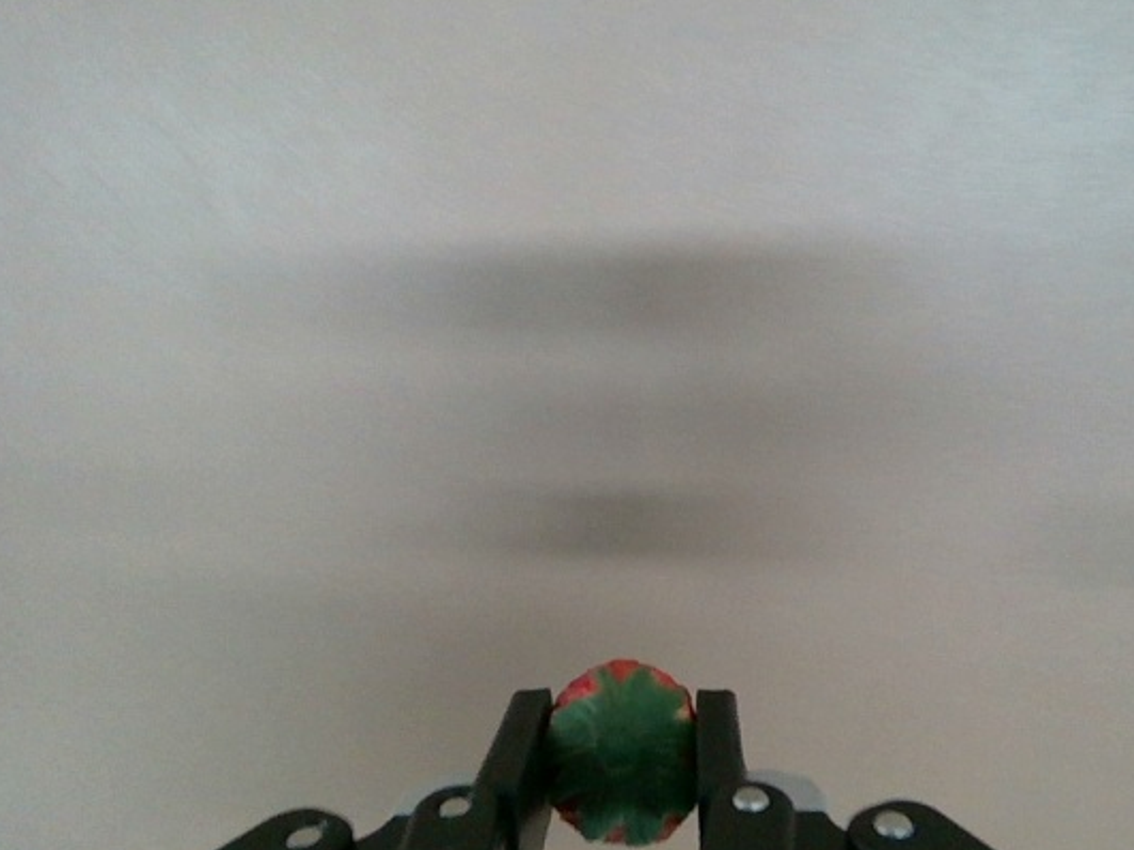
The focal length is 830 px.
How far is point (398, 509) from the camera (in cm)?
35.5
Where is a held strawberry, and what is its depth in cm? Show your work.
Pixel: (624, 754)
Edge pixels: (619, 660), (619, 844)
Size in the image = 844 - 660 = 184 px
Real size: about 3.1 cm
Distance = focal length * real size / size in the image = 830 * 3.1 / 184 = 14.0 cm
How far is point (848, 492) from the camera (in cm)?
31.3
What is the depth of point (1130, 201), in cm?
26.6
